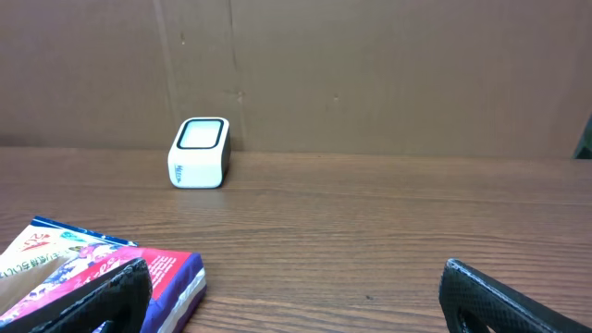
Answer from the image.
Query: How much distance separates the camera from the packet at column 166, row 267, in mm?
Result: That's 268 mm.
Query: Can you tell how far the spot at column 340, row 282 is from the camera, in mm?
Result: The spot at column 340, row 282 sits about 322 mm away.
Query: Along the viewing direction, how far away is the spot at column 438, row 312, in mm?
Result: The camera is 288 mm from the spot at column 438, row 312.
Query: What's the distance to the scanner at column 200, row 152 from the camera position, in mm?
Result: I'd estimate 492 mm.
Query: how much further is the spot at column 304, row 53 than the spot at column 136, row 226 from the cam
In mm, please.
Result: My estimate is 142 mm.
Query: what is distance of the spot at column 41, row 235 to the camera
In mm, please.
Result: The camera is 346 mm from the spot at column 41, row 235.
Query: Check whether the distance from the camera to the spot at column 576, row 157 is below 1000 mm.
Result: yep
